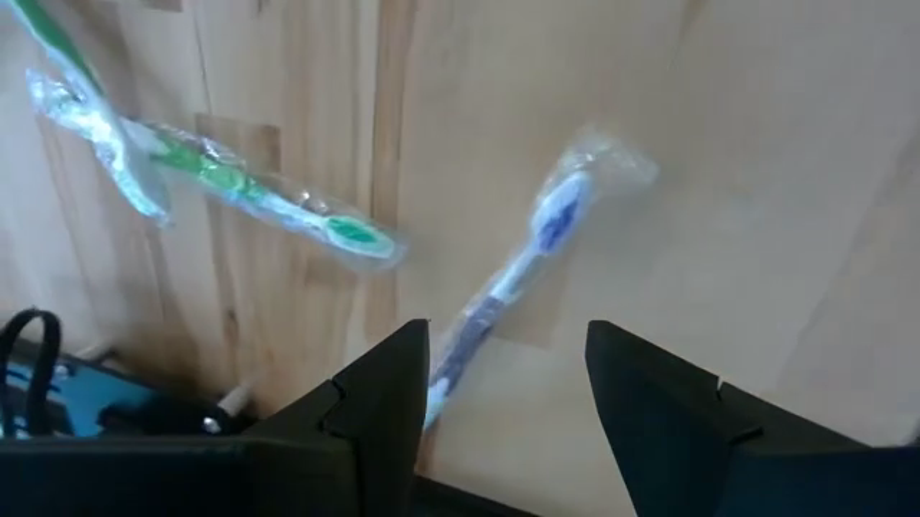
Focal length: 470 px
Q: If I want the fingers aimed exactly at the green brush near (246, 187), how do I shift them without going forward? (in centimetres) Reply in plain English.
A: I'd say 11.3 centimetres left and 1.4 centimetres up.
Q: Align with the wrapped blue-headed brush near (525, 266): left or right? Reply in plain English.
A: I'd say right.
Q: Robot, how far forward along the gripper's pointing direction is the green brush near (246, 187) from your fingertips? (in centimetres) Reply in plain English.
A: The green brush near (246, 187): 12.1 centimetres.
Q: Report the depth value at the wrapped blue-headed brush near (525, 266). (in centimetres) Reply in plain English.
A: Approximately 19.8 centimetres.
